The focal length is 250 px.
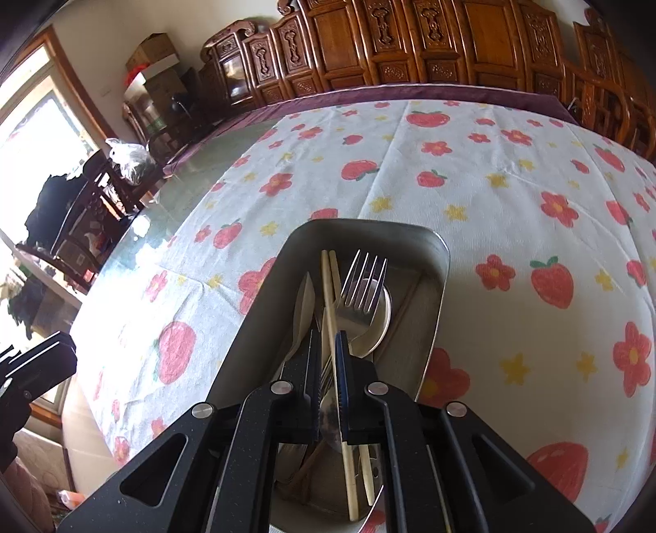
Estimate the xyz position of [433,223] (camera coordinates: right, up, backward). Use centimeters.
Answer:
(10.4, 5.2, -22.7)

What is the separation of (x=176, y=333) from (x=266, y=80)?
144.9cm

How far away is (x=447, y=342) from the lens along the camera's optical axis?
6.48 inches

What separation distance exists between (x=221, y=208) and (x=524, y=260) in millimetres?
416

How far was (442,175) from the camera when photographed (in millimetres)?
261

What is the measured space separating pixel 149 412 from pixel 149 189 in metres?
1.634

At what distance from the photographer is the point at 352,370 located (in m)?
0.089

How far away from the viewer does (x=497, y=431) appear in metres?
0.116

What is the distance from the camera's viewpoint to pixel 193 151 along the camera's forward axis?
110.3 cm

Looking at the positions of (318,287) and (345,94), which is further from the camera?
(345,94)

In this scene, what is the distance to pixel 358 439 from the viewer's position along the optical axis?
2.57 inches

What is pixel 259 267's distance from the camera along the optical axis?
26.8 cm

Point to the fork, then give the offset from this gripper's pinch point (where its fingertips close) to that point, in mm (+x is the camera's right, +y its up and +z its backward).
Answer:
[363, 282], offset (25, 32, -50)

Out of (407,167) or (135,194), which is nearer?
(407,167)

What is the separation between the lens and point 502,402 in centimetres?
12.6

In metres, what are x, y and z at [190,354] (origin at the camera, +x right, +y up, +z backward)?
(-0.146, -0.083, -0.232)

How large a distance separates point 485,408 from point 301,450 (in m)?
0.132

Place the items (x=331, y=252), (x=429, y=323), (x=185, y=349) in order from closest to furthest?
1. (x=429, y=323)
2. (x=331, y=252)
3. (x=185, y=349)

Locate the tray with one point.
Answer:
[443,262]
